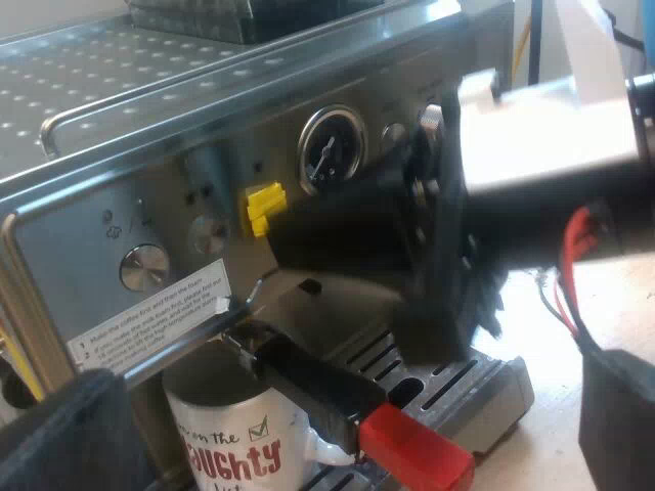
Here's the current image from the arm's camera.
- If someone at the camera is told to take the rightmost of the two, which do they pick, the round pressure gauge or the metal knob?
- The round pressure gauge.
- To centre the metal knob in the photo, should the metal knob be slid left or right, as seen from the camera?
- Right.
- Would 'it's to the left of the round pressure gauge' be a correct hint for locating the white mug in this photo?
- Yes.
- If the camera pans left, will the espresso machine located at (123, 204) drift toward the middle of the frame?
- Yes.
